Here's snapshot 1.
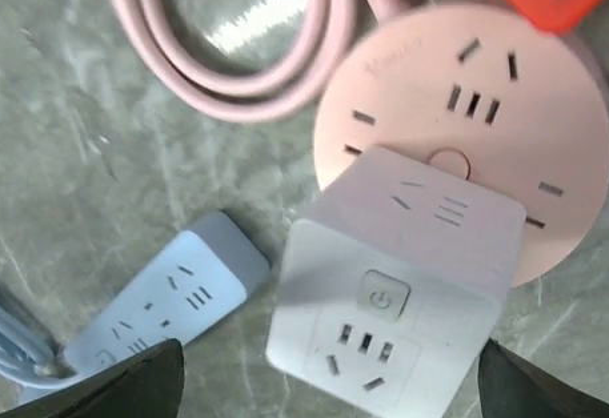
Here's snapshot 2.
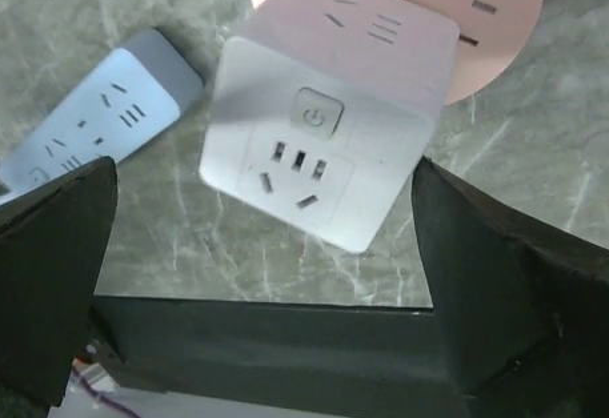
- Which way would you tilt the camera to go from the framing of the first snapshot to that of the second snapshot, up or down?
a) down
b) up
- a)
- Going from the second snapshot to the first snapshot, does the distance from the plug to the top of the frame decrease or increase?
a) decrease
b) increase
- b)
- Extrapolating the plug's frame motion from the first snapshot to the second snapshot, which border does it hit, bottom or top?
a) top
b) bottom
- a)
